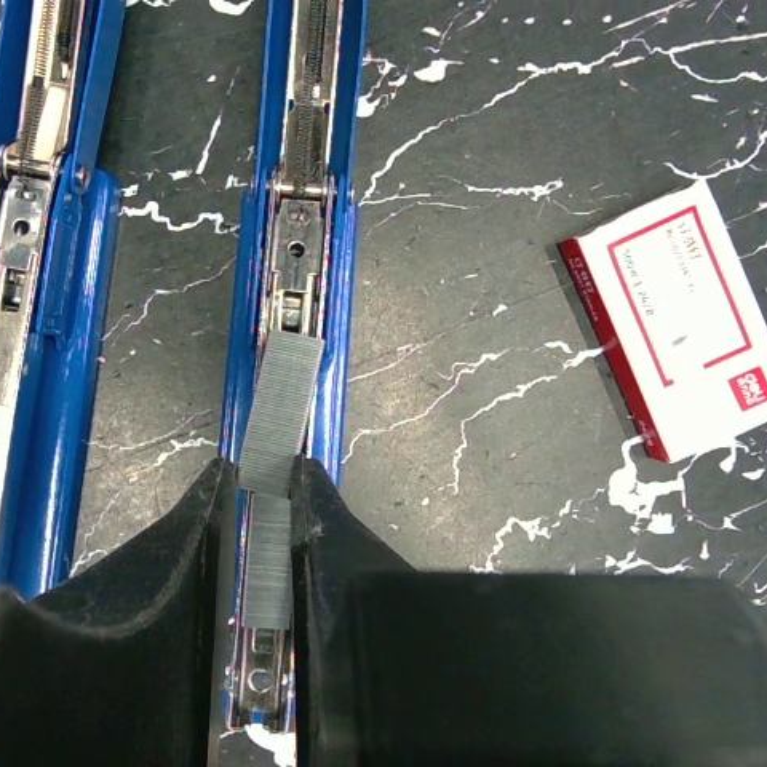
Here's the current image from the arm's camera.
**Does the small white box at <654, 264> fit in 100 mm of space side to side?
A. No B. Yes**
B

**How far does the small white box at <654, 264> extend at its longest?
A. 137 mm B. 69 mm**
B

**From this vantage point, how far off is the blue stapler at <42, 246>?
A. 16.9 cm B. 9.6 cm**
A

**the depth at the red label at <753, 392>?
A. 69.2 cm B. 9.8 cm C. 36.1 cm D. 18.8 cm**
D

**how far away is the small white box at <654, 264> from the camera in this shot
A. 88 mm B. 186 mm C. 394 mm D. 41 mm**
B

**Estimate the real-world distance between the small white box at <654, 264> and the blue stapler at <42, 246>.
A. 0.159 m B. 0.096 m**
A

